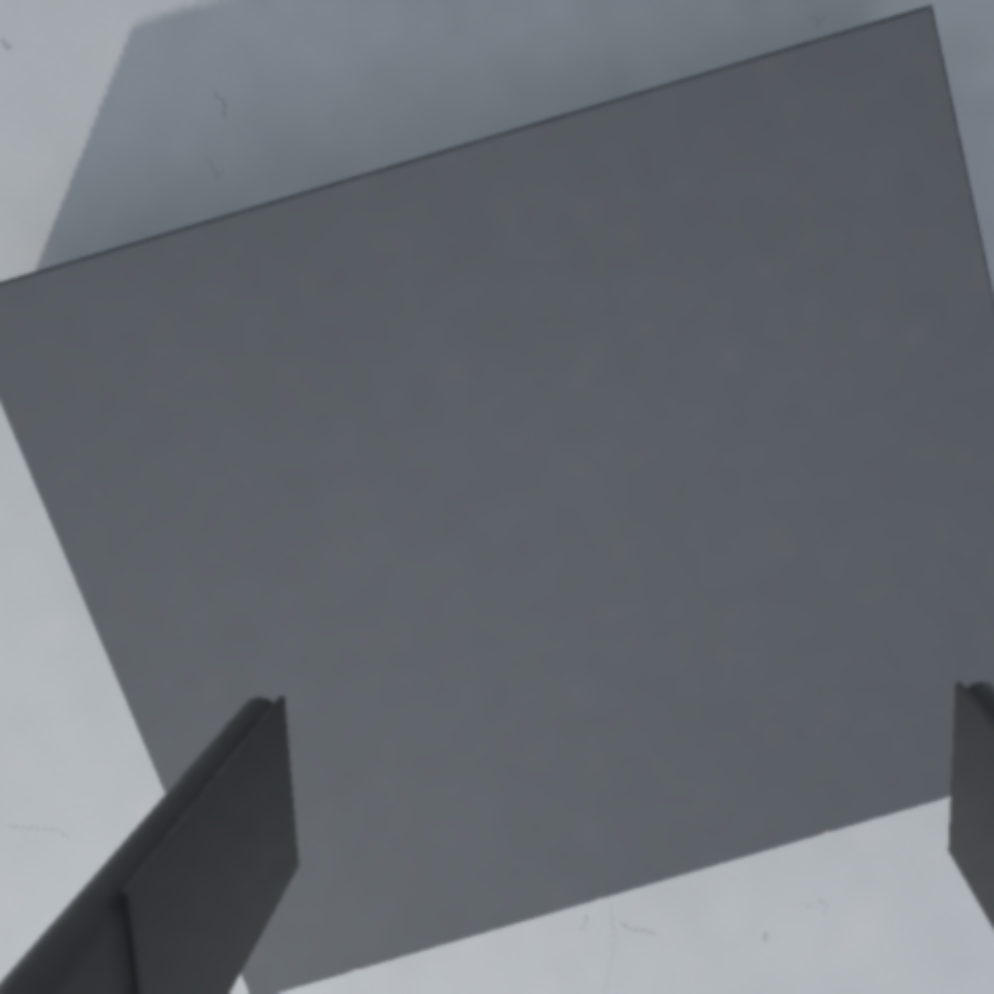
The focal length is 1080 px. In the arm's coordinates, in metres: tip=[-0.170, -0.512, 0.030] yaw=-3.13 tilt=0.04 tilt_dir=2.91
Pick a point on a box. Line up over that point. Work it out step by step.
Box: pixel (560, 491)
Where the gripper would land: (603, 559)
Gap right in the picture ≈ -0.007 m
Gap up in the picture ≈ 0.013 m
Picture right, in the arm's axes = (cos(yaw), sin(yaw)) = (cos(-3.13), sin(-3.13)) = (-1.000, -0.012)
Picture up, in the arm's axes = (-sin(yaw), cos(yaw)) = (0.012, -1.000)
Move = gap right * picture right + gap up * picture up = -0.007 * (-1.000, -0.012) + 0.013 * (0.012, -1.000) = (0.007, -0.013) m
New position = tip + move = (-0.170, -0.512) + (0.007, -0.013) = (-0.163, -0.525) m
Length of the move = sqrt(0.007^2 + (-0.013)^2) = 0.015 m
Lined up to begin with (within 0.02 m)? 0.015 < 0.02, so yes
